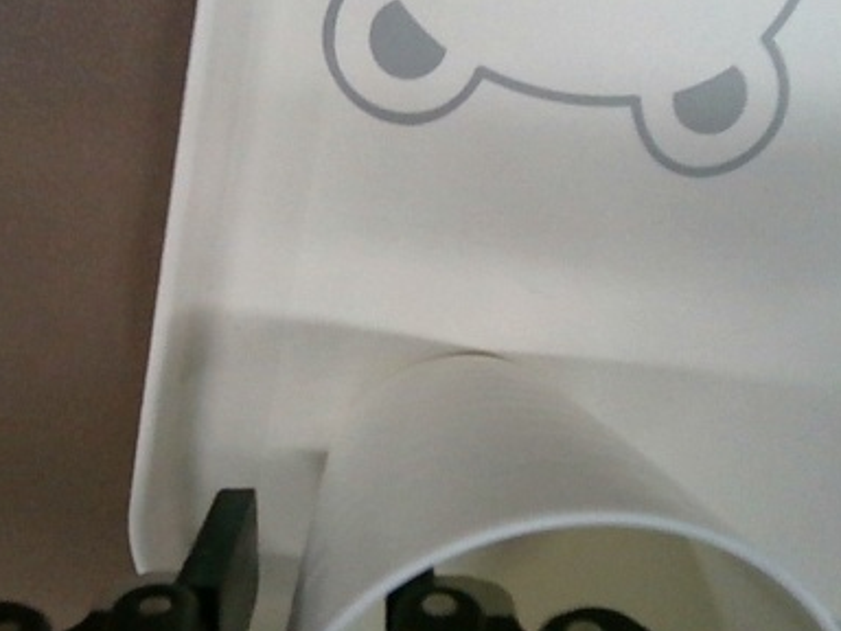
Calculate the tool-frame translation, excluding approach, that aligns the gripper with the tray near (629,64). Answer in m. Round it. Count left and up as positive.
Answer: (-0.06, 0.10)
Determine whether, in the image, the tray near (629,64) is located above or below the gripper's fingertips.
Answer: above
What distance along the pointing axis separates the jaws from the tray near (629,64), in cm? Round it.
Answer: 1
